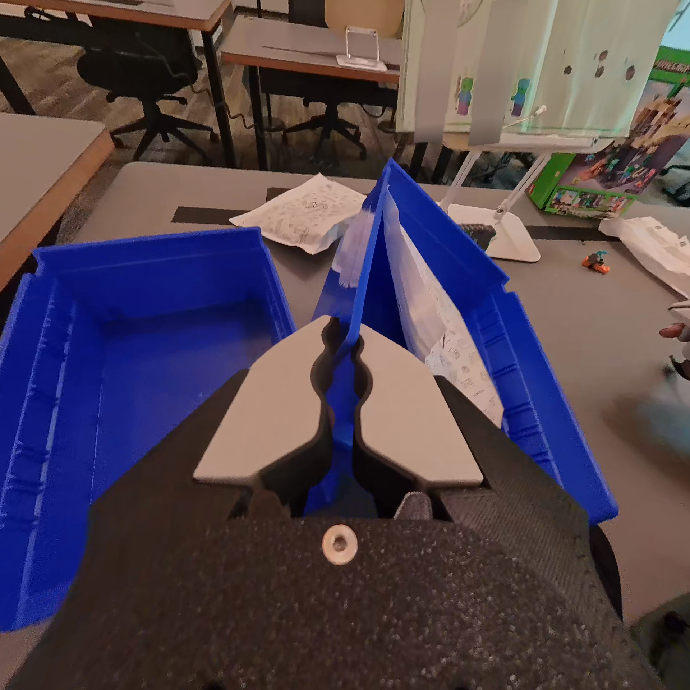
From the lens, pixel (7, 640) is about 20.0 cm away.
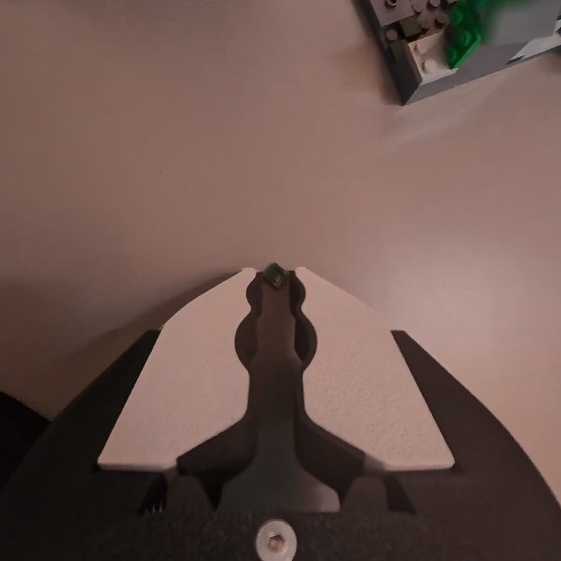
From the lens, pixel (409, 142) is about 15.8 cm away.
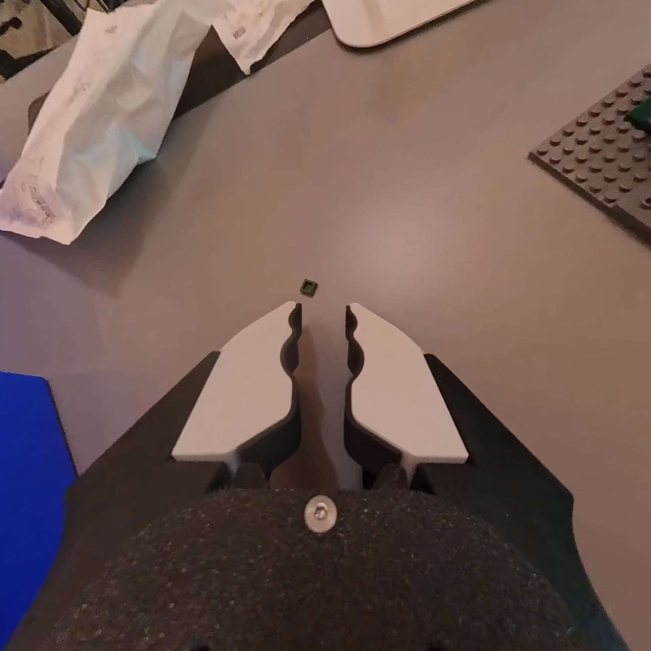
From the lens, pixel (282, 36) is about 21.8 cm away.
